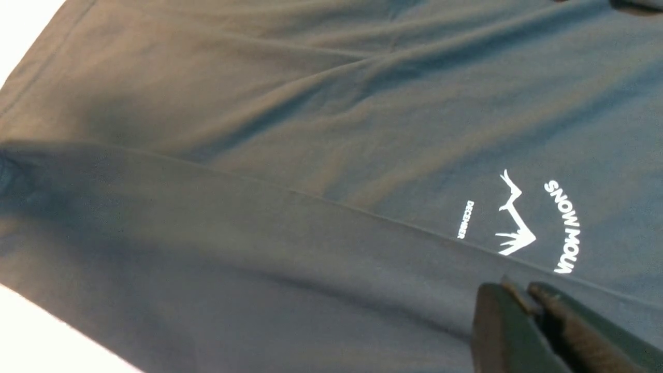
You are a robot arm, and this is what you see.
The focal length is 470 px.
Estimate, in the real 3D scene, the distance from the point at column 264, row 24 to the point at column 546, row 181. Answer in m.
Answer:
0.278
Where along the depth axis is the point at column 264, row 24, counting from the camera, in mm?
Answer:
432
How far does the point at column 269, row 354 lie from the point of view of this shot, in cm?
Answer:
30.3
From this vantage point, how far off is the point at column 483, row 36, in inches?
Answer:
15.0
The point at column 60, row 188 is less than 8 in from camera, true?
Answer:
nope
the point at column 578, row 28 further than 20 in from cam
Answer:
nope
